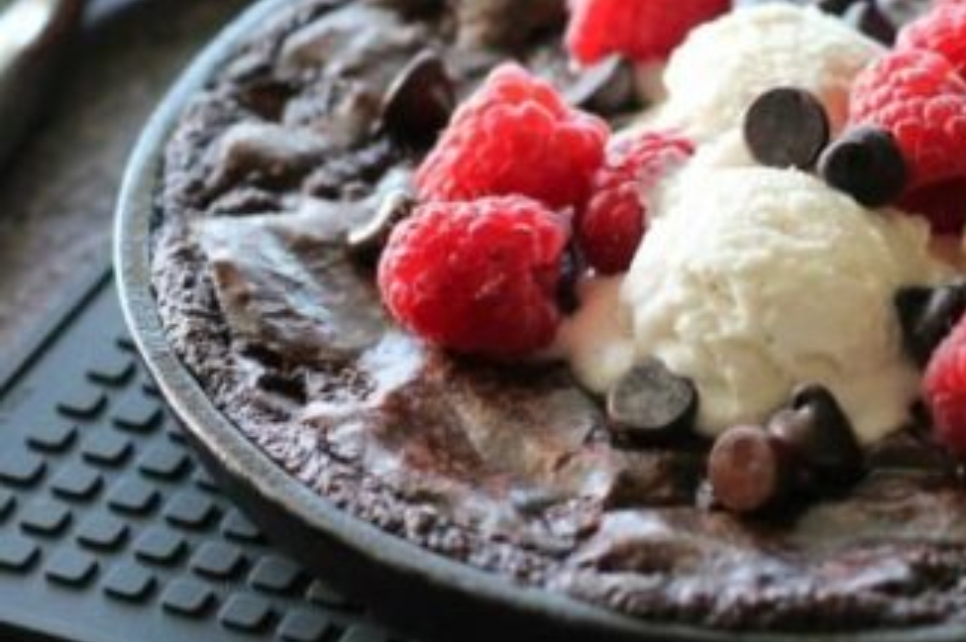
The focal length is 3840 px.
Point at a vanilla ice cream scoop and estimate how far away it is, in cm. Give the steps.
Position in the image: (777, 295)
Opposite edges: (637, 254), (899, 334)
Apparent size = sqrt((899 - 637)**2 + (334 - 254)**2) = 274 px
Real size ~ 3.0 cm
Distance = focal length * real size / apparent size = 3840 * 3.0 / 274 = 42.0 cm
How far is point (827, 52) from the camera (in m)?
0.460
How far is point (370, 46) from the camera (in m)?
0.488
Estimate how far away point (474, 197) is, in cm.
44.2
